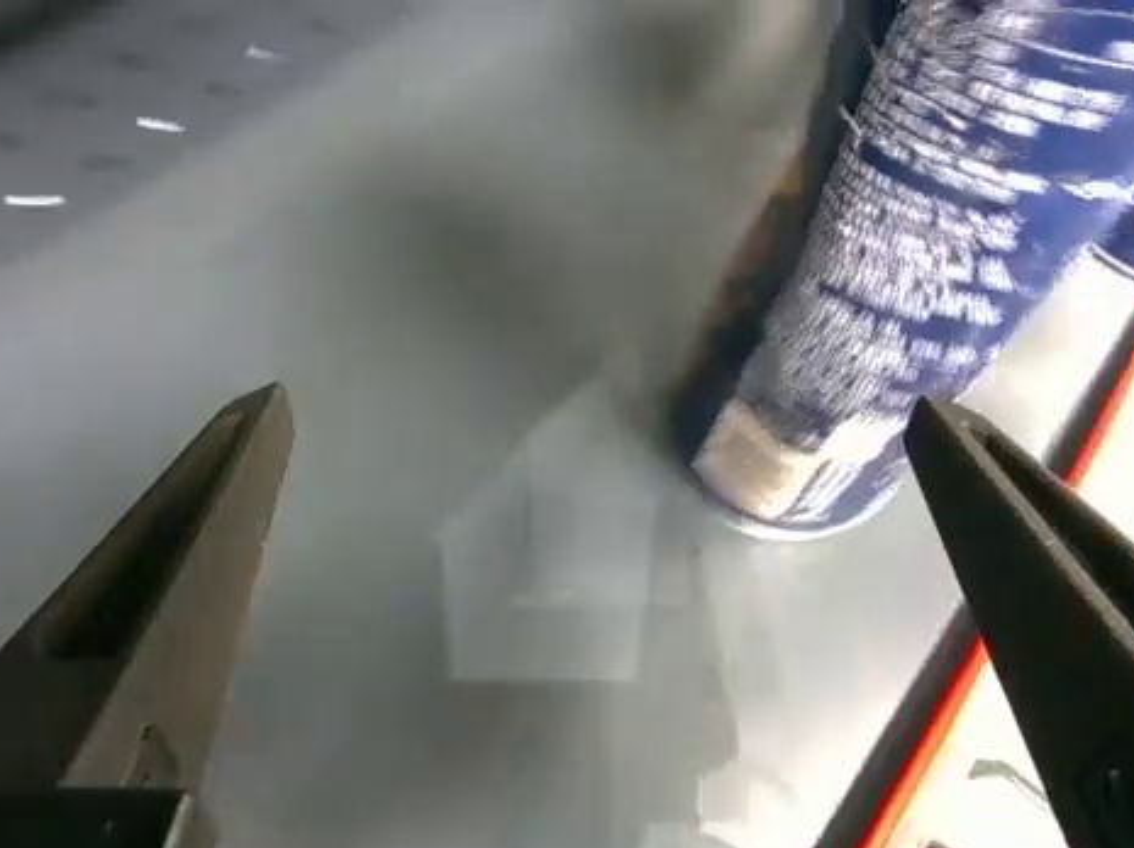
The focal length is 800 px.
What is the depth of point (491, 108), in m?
0.312
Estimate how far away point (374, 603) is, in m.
0.212
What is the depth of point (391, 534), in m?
0.222
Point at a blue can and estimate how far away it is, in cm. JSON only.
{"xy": [1037, 98], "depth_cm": 11.4}
